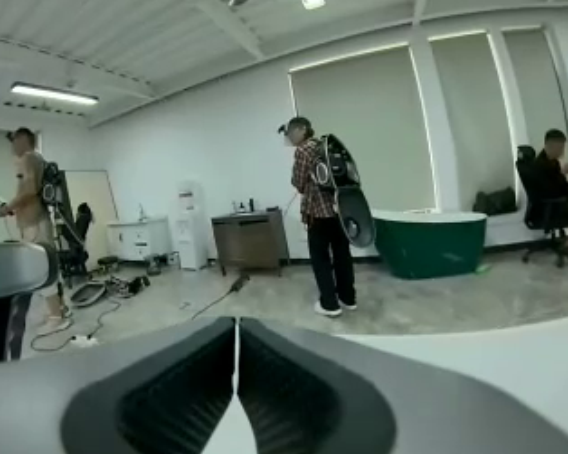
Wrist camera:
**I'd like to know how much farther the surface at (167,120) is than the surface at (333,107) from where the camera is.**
0.59m.

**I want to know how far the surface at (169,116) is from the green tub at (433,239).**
4.03m.

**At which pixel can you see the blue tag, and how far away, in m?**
No blue tag in view, so I can't say.

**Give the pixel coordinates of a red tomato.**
The camera can't see the red tomato from here.

